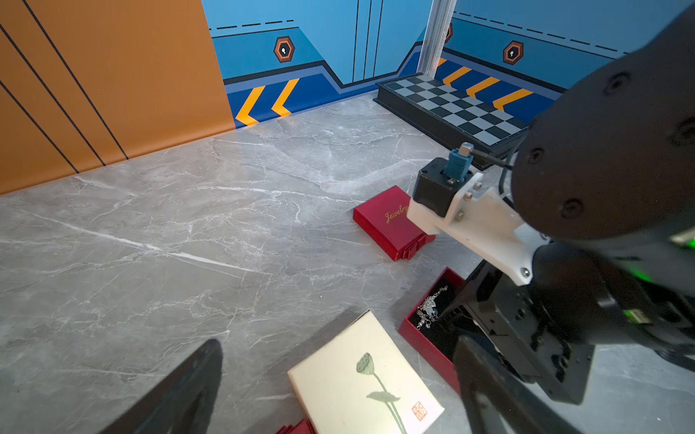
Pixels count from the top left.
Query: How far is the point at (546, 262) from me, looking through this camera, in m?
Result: The z-distance from the camera to the point at (546, 262) is 0.148 metres.
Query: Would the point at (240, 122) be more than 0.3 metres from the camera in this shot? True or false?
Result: true
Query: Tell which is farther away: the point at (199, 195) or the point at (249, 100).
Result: Of the point at (199, 195) and the point at (249, 100), the more remote from the camera is the point at (249, 100).
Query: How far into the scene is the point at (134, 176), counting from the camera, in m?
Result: The point at (134, 176) is at a depth of 0.393 metres.
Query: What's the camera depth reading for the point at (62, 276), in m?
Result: The distance between the camera and the point at (62, 276) comes out to 0.278 metres.
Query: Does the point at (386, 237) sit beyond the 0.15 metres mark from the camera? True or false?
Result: true
